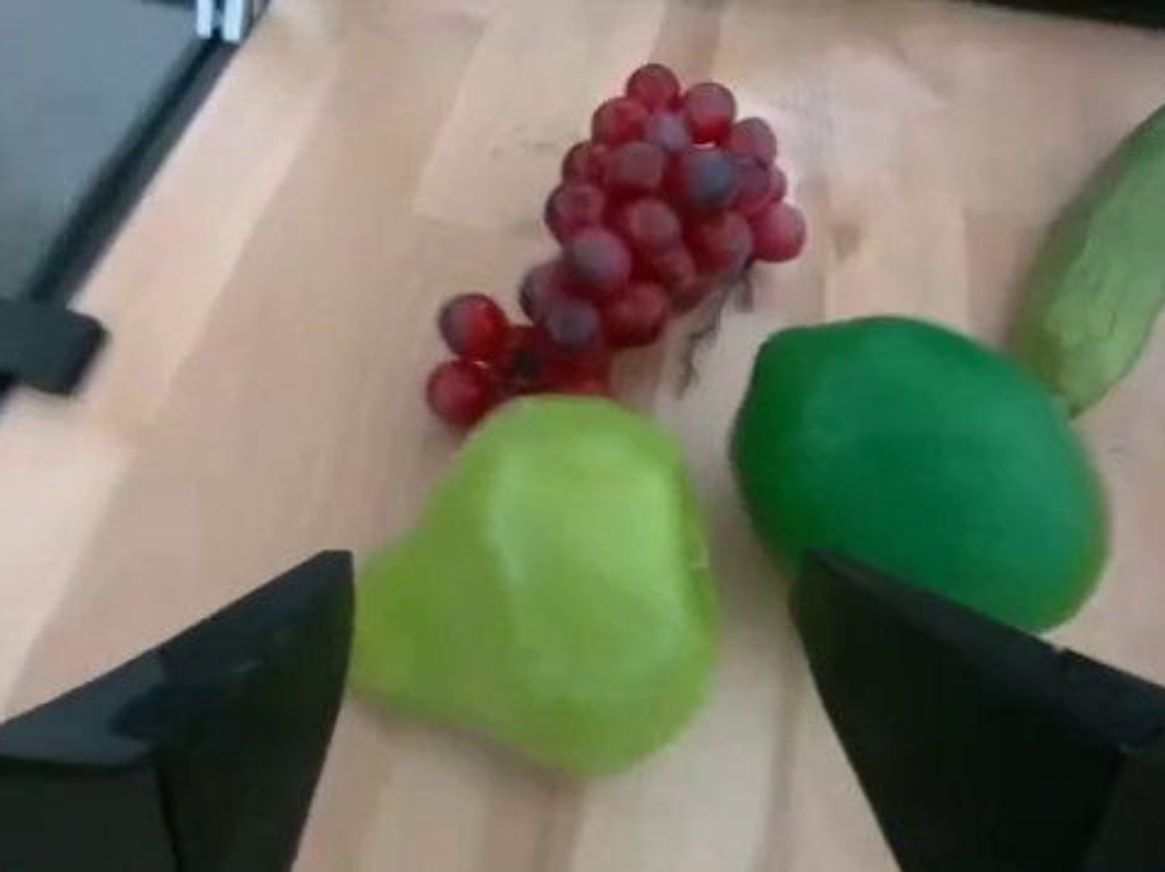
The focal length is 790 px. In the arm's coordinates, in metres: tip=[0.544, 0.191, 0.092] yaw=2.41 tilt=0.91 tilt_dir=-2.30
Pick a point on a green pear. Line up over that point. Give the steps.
Green pear: pixel (543, 575)
Going straight down, the gripper lands at: (557, 654)
Error right in the image ≈ -0.003 m
Error up in the image ≈ 0.012 m
Image right, in the arm's axes = (cos(yaw), sin(yaw)) = (cos(2.41), sin(2.41)) = (-0.744, 0.668)
Image up, in the arm's axes = (-sin(yaw), cos(yaw)) = (-0.668, -0.744)
Move = error right * image right + error up * image up = -0.003 * (-0.744, 0.668) + 0.012 * (-0.668, -0.744) = (-0.006, -0.011) m
New position = tip + move = (0.544, 0.191) + (-0.006, -0.011) = (0.538, 0.180) m
Distance to move = sqrt((-0.006)^2 + (-0.011)^2) = 0.013 m
Lined up to begin with (within 0.02 m)? 0.013 < 0.02, so yes
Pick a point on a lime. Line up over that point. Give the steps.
Lime: pixel (914, 465)
Going straight down, the gripper lands at: (557, 654)
Error right in the image ≈ 0.074 m
Error up in the image ≈ 0.038 m
Image right, in the arm's axes = (cos(yaw), sin(yaw)) = (cos(2.41), sin(2.41)) = (-0.744, 0.668)
Image up, in the arm's axes = (-sin(yaw), cos(yaw)) = (-0.668, -0.744)
Move = error right * image right + error up * image up = 0.074 * (-0.744, 0.668) + 0.038 * (-0.668, -0.744) = (-0.080, 0.021) m
New position = tip + move = (0.544, 0.191) + (-0.080, 0.021) = (0.464, 0.212) m
Distance to move = sqrt((-0.080)^2 + 0.021^2) = 0.083 m
Lined up to begin with (within 0.02 m)? 0.083 >= 0.02, so no
